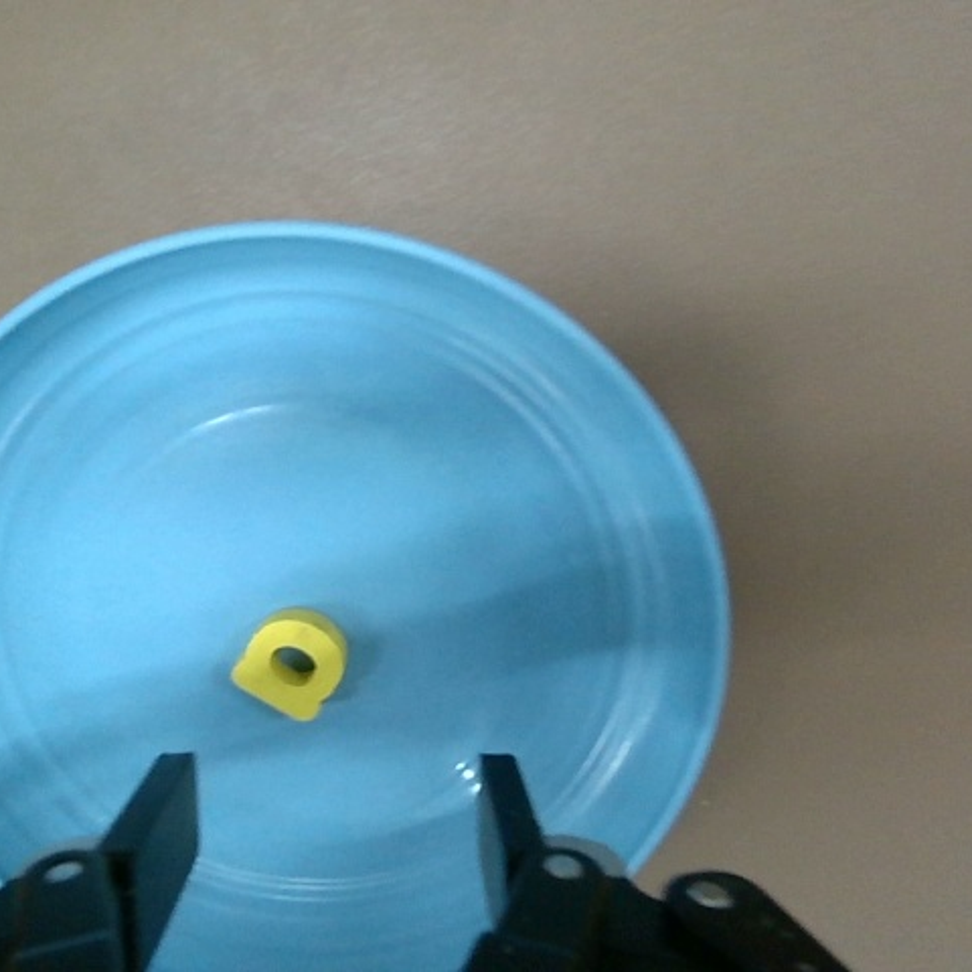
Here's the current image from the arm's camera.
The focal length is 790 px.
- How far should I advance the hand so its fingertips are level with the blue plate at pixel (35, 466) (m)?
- 0.022 metres
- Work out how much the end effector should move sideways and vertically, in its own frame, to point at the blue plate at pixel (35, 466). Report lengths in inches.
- left: 2.8 inches; up: 2.6 inches
